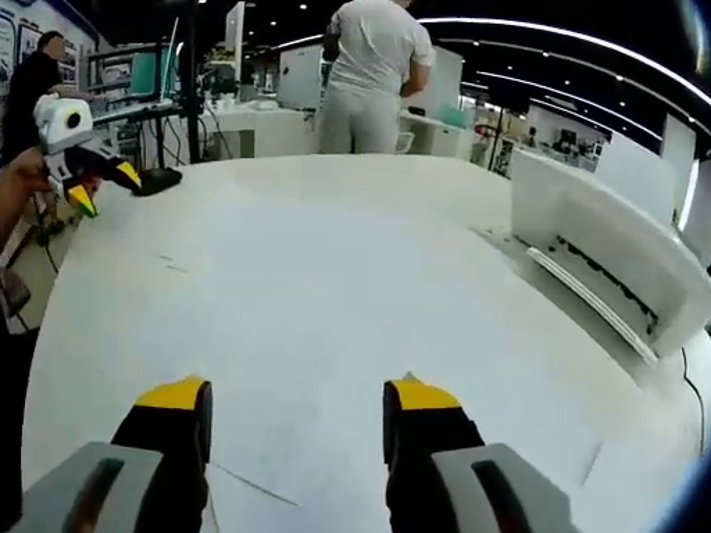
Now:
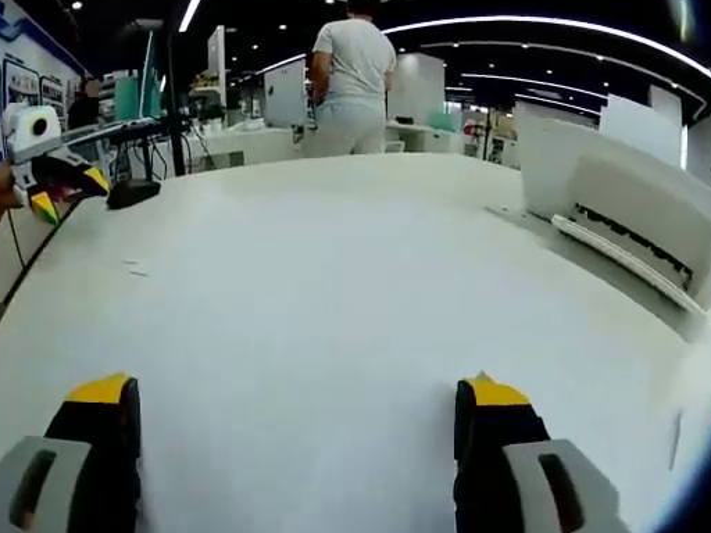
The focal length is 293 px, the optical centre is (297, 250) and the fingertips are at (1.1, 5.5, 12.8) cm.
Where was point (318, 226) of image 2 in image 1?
[326, 235]
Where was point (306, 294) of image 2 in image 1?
[313, 299]
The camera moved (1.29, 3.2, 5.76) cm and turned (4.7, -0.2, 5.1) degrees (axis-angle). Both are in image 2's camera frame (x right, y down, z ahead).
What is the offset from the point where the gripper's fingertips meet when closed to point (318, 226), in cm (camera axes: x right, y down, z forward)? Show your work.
Same point in image 1: (326, 235)
Lens distortion: small
Corrected for the turn = (326, 235) rotated by (-4.7, 0.2, -5.1) degrees = (327, 256)
Shift in y = 256 - 226 = 30 px
Pixels from centre = 256 - 250 = 6 px
Depth = (focal length · move down - pixels from centre · move ahead) / shift = (293 · 3.2 - 6 · 5.76) / 30 = (937.6 - 34.56) / 30 = 903.04 / 30 = 30.1 cm
Right of the camera = (x - centre x) · depth / focal length = (318 - 297) · 30.1 / 293 = 2.2 cm
Down from the camera = (y - centre y) · depth / focal length = (226 - 250) · 30.1 / 293 = -2.5 cm
Offset = (right, down, depth) - fingertips = (2.2, -2.5, 30.1) - (1.1, 5.5, 12.8) = (1.1, -8.0, 17.3) cm
Between the fingers? no
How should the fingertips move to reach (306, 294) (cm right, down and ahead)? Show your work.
Same point in image 1: (313, 299)
Lens distortion: small
Corrected for the turn = (313, 299) rotated by (-4.7, 0.2, -5.1) degrees = (320, 322)
Shift in y = 322 - 294 = 28 px
Pixels from centre = 322 - 250 = 72 px
Depth = (focal length · move down - pixels from centre · move ahead) / shift = (293 · 3.2 - 72 · 5.76) / 28 = (937.6 - 414.72) / 28 = 522.88 / 28 = 18.7 cm
Right of the camera = (x - centre x) · depth / focal length = (306 - 297) · 18.7 / 293 = 0.6 cm
Down from the camera = (y - centre y) · depth / focal length = (294 - 250) · 18.7 / 293 = 2.8 cm
Offset = (right, down, depth) - fingertips = (0.6, 2.8, 18.7) - (1.1, 5.5, 12.8) = (-0.5, -2.7, 5.9) cm
Between the fingers? no
